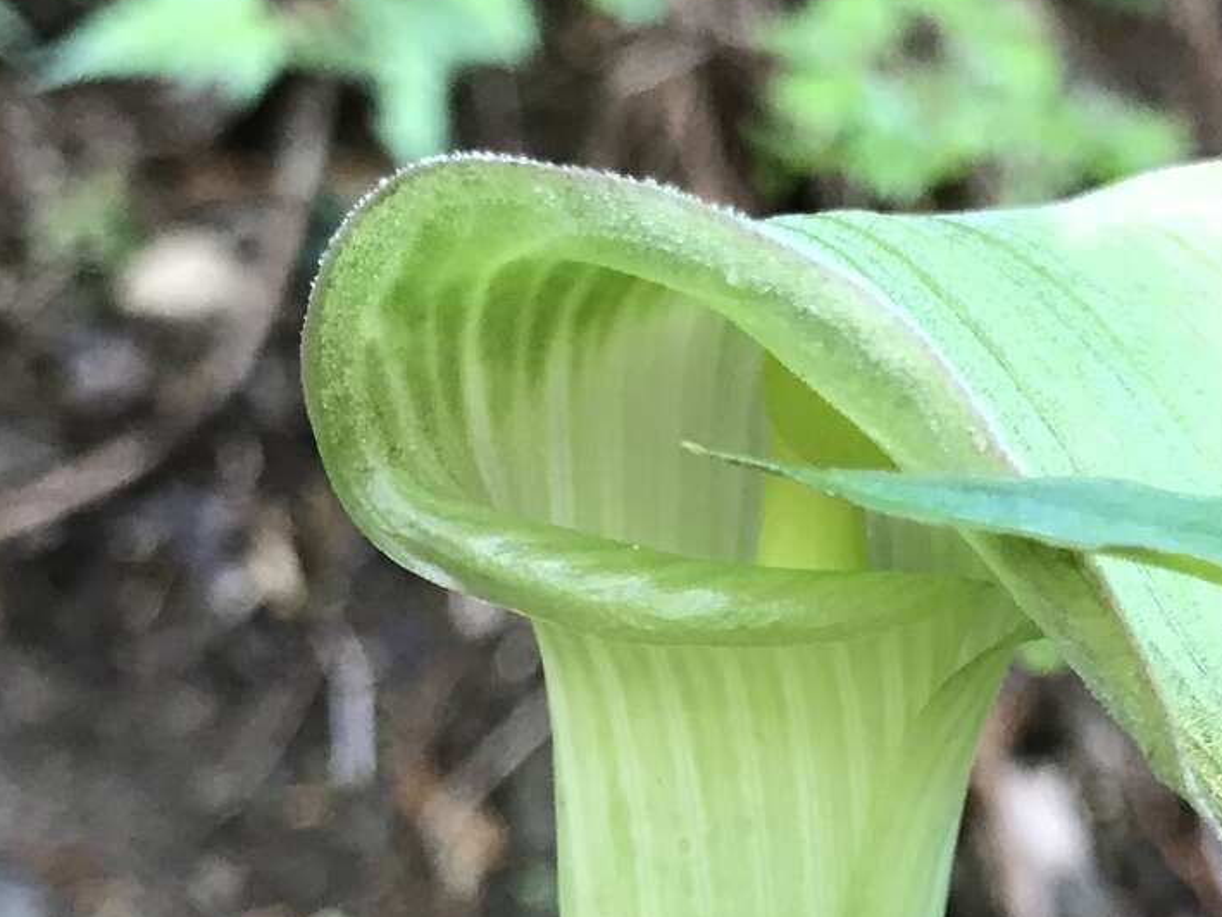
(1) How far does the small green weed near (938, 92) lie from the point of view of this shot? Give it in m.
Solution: 0.367 meters
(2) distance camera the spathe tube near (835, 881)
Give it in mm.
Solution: 155 millimeters
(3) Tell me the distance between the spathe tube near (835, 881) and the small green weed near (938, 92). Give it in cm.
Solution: 23.0 centimeters
